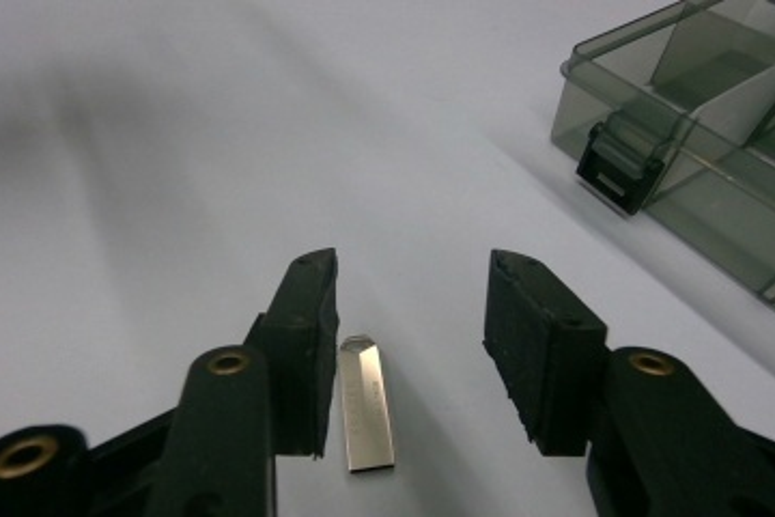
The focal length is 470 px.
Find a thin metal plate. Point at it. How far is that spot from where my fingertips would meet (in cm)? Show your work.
Where the fingertips would meet: pixel (410, 285), depth: about 11.2 cm
Thin metal plate: pixel (367, 414), depth: about 13.2 cm
Forward = object depth - fingertip depth = 13.2 - 11.2 = 2.0 cm
Right of the fingertips: about -1.1 cm
Down from the fingertips: about 3.8 cm
Distance = sqrt(forward^2 + right^2 + down^2) = sqrt(2.0^2 + (-1.1)^2 + 3.8^2) = 4.4 cm
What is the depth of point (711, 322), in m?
0.146
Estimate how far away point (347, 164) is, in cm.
19.6
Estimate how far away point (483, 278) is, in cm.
15.9
